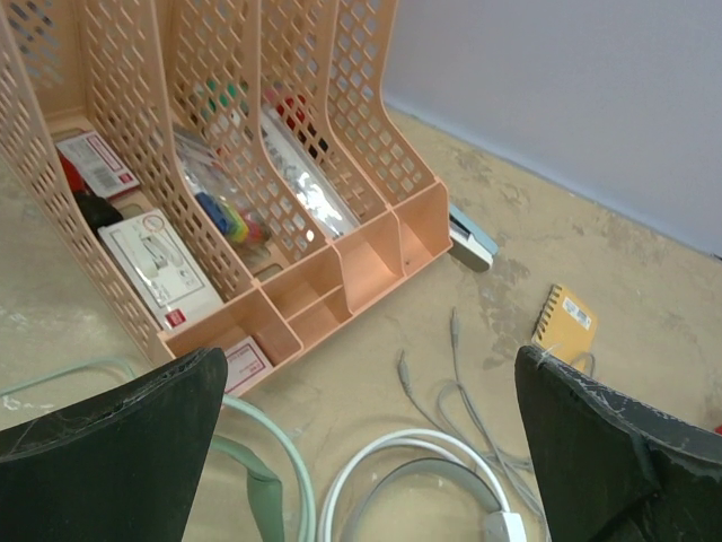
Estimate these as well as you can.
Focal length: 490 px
Work out how far pixel (679, 217) is from the camera's viewpoint.
(1) 813 mm
(2) 398 mm
(3) 1659 mm
-> 1
Who's farther from the camera here, pixel (260, 305) or pixel (379, 59)?
(1) pixel (379, 59)
(2) pixel (260, 305)
-> 1
From the viewpoint of this shot, is pixel (566, 443) under 200 mm away?
(1) No
(2) Yes
-> 2
